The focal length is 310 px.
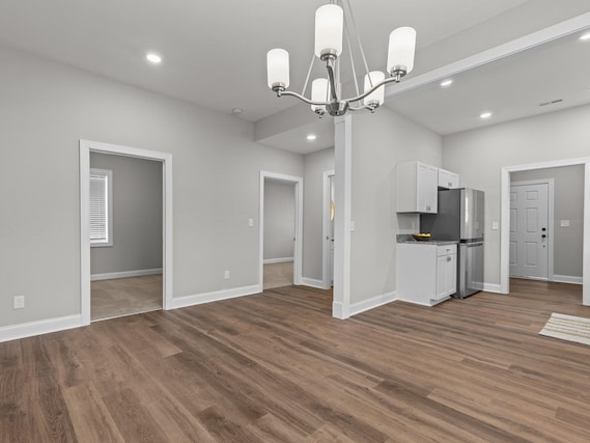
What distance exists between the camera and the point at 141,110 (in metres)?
4.00

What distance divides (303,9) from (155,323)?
3612 mm

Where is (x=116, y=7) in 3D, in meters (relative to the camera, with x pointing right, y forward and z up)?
(-1.50, 2.56, 1.79)

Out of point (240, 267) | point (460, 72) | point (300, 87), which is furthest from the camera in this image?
point (240, 267)

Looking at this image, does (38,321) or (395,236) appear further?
(395,236)

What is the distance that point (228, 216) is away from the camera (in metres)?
4.90

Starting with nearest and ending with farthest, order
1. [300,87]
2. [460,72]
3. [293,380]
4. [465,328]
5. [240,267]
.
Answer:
[293,380] < [460,72] < [465,328] < [300,87] < [240,267]

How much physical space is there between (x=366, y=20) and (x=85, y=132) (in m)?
3.26

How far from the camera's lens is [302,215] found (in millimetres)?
6027

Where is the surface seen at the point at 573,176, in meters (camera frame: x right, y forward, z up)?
(5.43, 6.11, 0.87)

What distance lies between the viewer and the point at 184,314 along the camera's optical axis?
396 cm

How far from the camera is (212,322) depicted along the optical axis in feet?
12.0

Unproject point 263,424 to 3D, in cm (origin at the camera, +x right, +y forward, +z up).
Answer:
(-18, 181, -120)

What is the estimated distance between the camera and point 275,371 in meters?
2.44

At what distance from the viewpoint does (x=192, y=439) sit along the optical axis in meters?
1.69

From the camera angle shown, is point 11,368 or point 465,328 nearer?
point 11,368

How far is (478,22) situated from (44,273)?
4974 mm

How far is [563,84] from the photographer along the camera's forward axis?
12.6 feet

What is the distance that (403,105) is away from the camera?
14.6ft

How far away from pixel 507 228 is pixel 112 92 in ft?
20.5

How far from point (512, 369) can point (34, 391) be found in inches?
142

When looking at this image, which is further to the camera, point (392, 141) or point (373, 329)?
point (392, 141)

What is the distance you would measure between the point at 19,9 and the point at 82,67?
941mm
